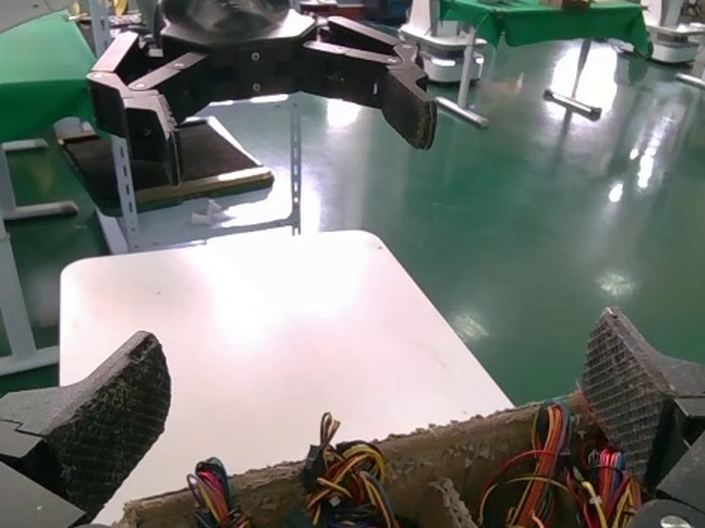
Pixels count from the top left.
1. Camera-to-bundles at (334, 482) range?
Roughly 0.39 metres
2. Determine whether the spot at (648, 232) is positioned farther from the camera than the spot at (81, 290). Yes or no?
Yes
3. Calculate the distance from the spot at (594, 17) to the bundles at (334, 482).
Roughly 3.51 metres
